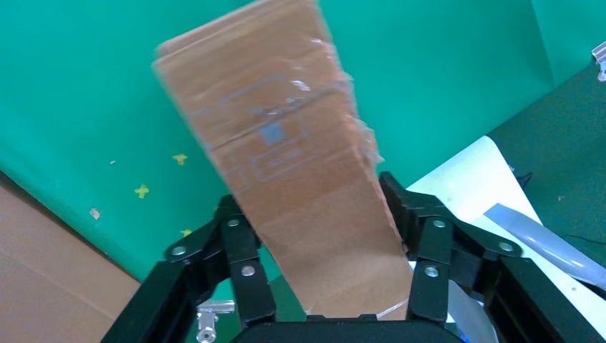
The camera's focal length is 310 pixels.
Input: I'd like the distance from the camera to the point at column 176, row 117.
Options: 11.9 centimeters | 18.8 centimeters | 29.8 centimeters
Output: 29.8 centimeters
